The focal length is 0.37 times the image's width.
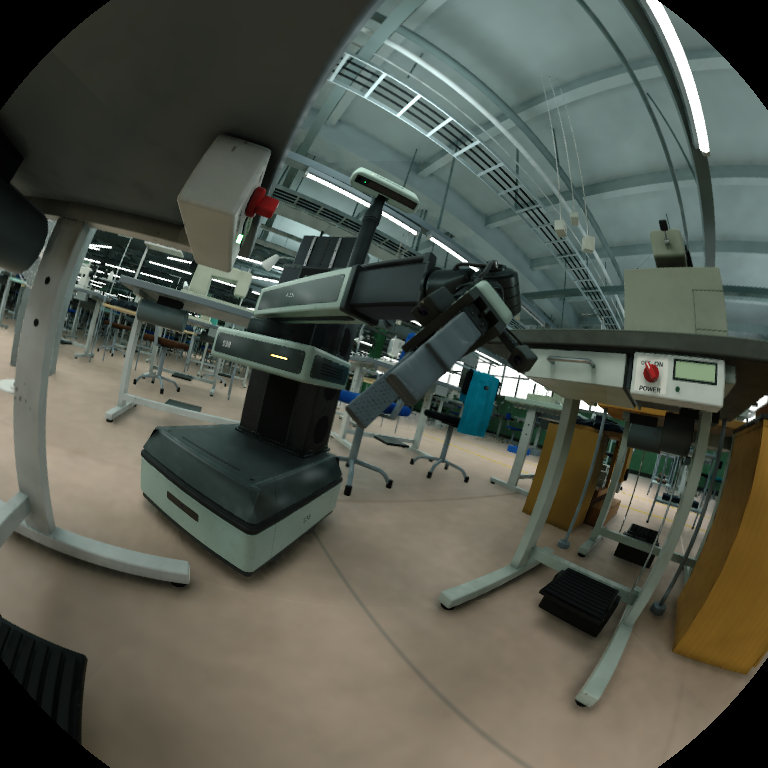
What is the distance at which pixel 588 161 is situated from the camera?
207.6 centimetres

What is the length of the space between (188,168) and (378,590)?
969mm

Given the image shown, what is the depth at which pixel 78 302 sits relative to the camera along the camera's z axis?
2.821 metres

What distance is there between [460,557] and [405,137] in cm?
439.7

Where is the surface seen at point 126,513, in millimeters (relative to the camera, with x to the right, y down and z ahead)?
(-760, 382, 529)

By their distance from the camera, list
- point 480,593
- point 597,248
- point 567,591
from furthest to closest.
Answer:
point 597,248 → point 480,593 → point 567,591

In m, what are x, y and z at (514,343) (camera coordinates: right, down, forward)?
(0.151, -0.047, 0.302)

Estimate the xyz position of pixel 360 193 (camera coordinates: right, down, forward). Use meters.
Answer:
(-0.201, -1.632, 2.053)

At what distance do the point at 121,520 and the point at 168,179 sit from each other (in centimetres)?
84.1

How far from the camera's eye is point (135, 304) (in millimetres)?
2301

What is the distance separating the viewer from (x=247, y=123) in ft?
0.501

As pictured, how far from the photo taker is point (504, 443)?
7286 mm

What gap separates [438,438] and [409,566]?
416.6cm

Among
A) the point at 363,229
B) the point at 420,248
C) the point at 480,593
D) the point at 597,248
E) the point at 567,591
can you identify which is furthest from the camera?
the point at 420,248

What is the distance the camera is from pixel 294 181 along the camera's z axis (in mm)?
3911

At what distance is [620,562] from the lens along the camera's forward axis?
87.3 cm

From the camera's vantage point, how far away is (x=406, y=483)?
1.792 metres

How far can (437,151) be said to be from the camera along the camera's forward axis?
9.638 feet

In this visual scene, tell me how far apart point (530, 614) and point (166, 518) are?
3.749 feet

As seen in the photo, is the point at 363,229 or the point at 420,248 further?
the point at 420,248

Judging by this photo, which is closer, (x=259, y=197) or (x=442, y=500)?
(x=259, y=197)

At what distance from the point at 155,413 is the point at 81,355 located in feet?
6.741

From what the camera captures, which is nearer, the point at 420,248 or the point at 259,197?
the point at 259,197
